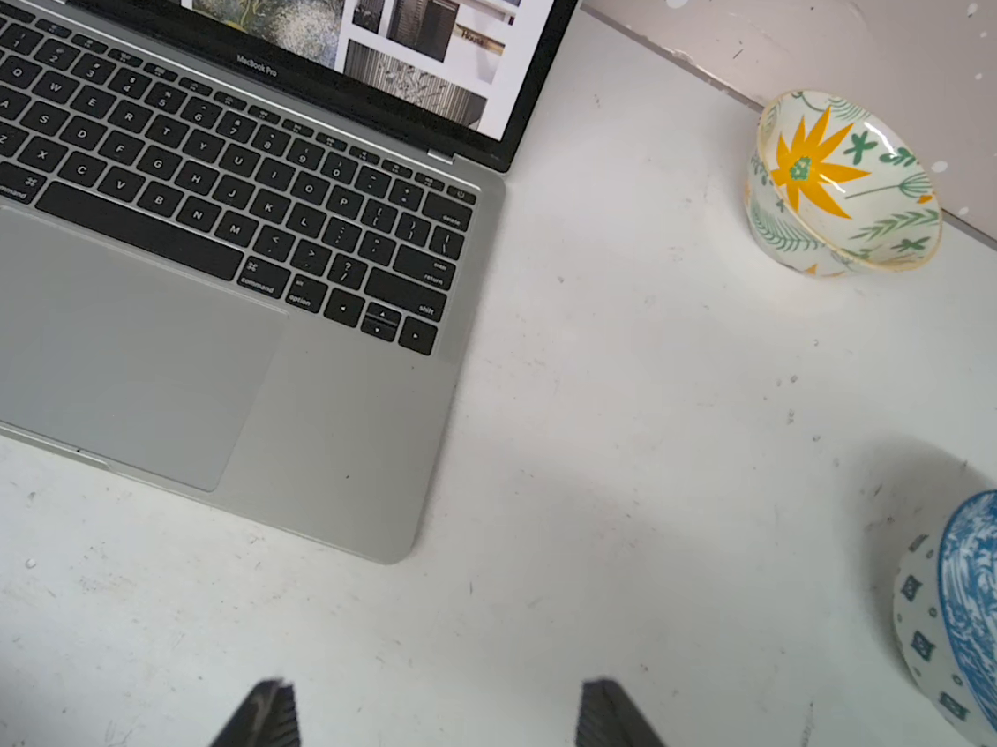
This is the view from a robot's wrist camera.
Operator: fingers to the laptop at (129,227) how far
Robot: 10.5 inches
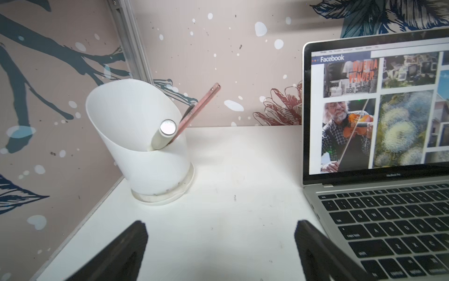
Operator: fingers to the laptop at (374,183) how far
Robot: 11.8 inches
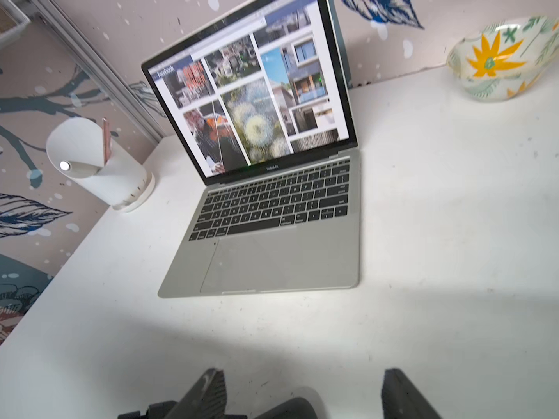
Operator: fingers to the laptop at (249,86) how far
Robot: 15.7 inches
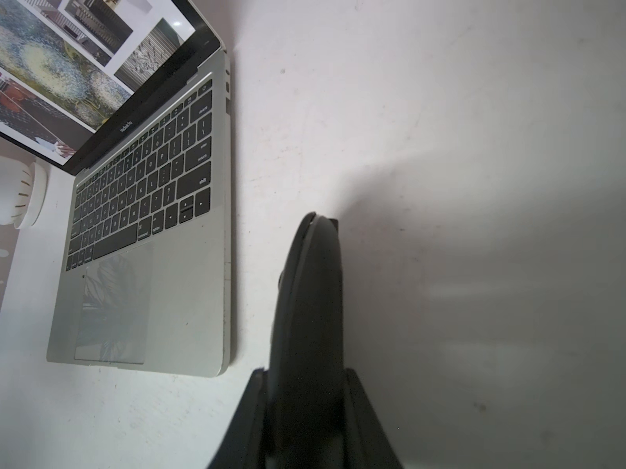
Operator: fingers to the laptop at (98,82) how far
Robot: 11.9 inches
